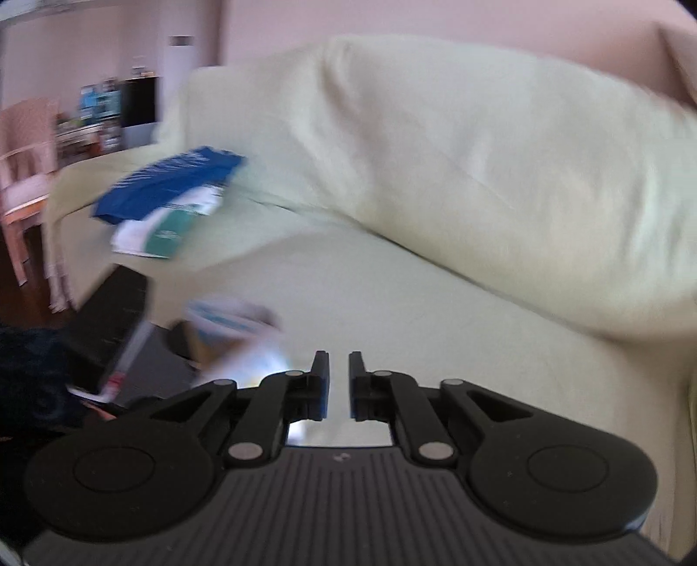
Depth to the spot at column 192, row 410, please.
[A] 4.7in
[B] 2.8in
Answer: B
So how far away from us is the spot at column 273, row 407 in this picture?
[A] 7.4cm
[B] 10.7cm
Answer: A
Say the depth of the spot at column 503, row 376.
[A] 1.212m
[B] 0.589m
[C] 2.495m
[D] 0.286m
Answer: D
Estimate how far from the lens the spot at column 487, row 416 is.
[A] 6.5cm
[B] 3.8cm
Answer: A
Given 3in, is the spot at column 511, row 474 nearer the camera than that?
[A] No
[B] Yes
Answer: B
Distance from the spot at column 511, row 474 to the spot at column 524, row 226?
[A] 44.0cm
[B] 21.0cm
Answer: A
